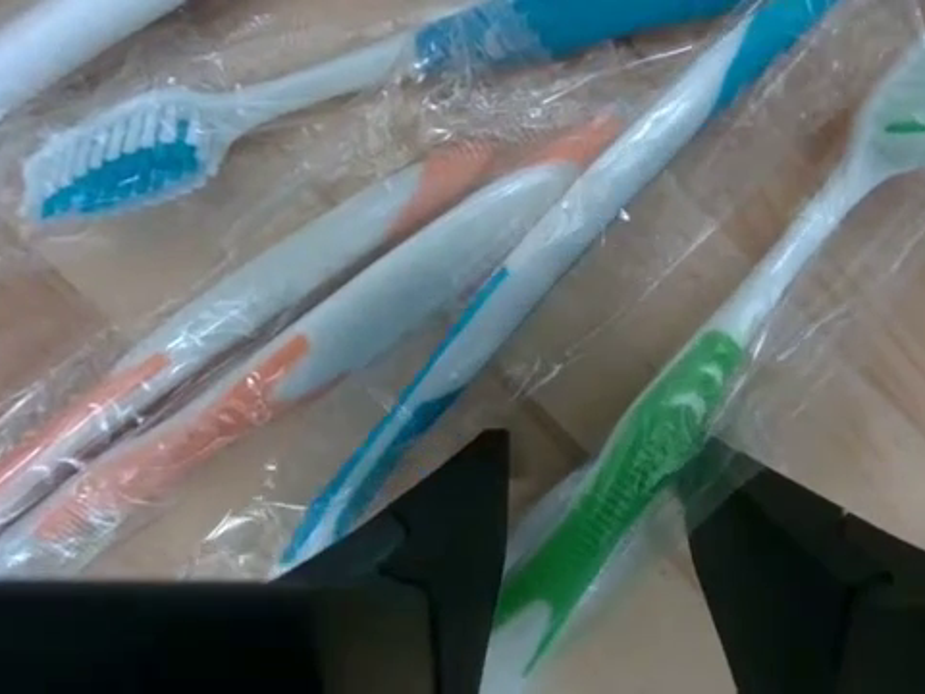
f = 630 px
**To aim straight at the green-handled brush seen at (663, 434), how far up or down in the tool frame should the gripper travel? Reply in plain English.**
Moving 1.4 centimeters up aligns it.

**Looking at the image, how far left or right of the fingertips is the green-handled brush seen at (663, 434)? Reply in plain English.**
From here, 0.7 centimeters to the right.

